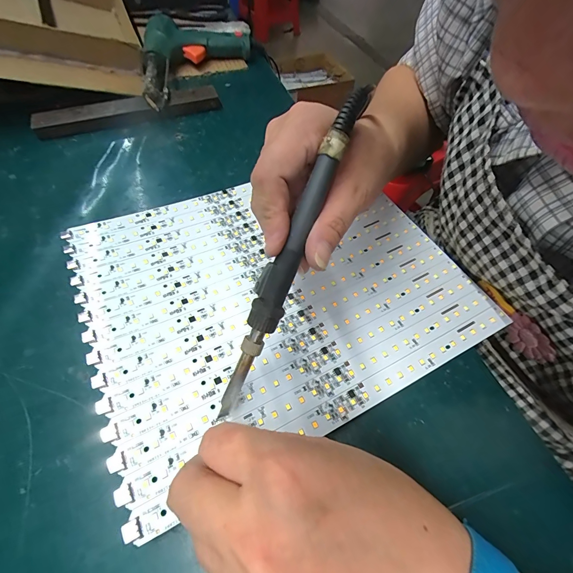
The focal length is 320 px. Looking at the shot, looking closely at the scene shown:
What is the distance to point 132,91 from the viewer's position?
1.341 ft

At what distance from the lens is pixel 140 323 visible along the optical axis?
0.229 m

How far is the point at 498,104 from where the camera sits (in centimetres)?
20.5

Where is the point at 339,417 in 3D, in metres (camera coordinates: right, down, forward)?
(0.035, 0.084, 0.204)

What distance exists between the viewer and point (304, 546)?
0.102m

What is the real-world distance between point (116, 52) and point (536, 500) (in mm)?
599

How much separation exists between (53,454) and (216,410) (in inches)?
4.03

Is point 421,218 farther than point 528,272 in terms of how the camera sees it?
Yes

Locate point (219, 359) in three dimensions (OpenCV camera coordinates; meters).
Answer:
(-0.047, 0.051, 0.220)

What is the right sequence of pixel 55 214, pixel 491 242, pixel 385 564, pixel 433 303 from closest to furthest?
1. pixel 385 564
2. pixel 491 242
3. pixel 433 303
4. pixel 55 214

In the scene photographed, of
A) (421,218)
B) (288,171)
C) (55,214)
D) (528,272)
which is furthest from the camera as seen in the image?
(421,218)

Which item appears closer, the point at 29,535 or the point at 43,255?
the point at 29,535

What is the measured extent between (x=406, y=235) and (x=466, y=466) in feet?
0.605

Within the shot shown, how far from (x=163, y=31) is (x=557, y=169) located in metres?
0.485

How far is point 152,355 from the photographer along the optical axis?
21.7 centimetres

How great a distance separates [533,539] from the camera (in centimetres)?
17.4

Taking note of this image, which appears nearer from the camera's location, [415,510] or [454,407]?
[415,510]

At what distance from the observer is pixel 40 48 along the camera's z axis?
14.71 inches

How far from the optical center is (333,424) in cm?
20.1

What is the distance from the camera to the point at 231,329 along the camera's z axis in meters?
0.234

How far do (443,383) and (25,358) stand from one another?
29.8cm

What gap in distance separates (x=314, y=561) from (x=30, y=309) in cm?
26.7

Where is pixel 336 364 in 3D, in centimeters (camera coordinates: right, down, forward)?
(3.6, 5.5, 22.4)
